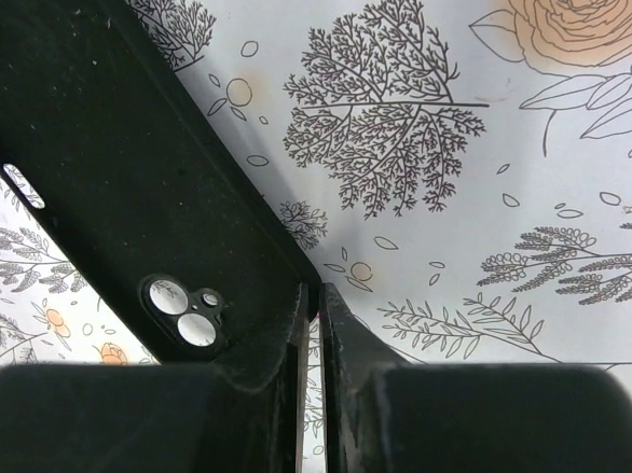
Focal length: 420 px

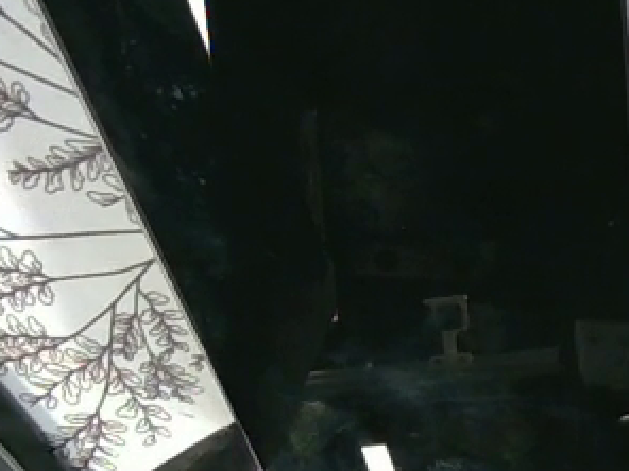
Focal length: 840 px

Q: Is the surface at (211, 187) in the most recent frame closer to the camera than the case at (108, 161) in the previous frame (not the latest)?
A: yes
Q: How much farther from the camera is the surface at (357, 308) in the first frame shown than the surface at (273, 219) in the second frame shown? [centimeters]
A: 3.1 centimetres
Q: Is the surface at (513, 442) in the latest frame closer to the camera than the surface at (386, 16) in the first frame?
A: no
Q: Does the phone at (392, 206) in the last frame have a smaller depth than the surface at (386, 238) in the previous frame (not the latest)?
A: yes
